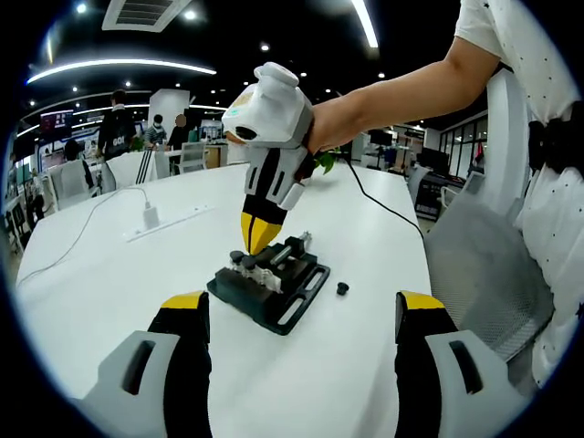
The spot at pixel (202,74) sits 148.6in from the camera.
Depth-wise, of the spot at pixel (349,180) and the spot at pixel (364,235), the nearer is the spot at pixel (364,235).
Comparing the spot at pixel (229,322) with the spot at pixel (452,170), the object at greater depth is the spot at pixel (452,170).
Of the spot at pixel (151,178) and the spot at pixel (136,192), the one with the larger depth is the spot at pixel (151,178).
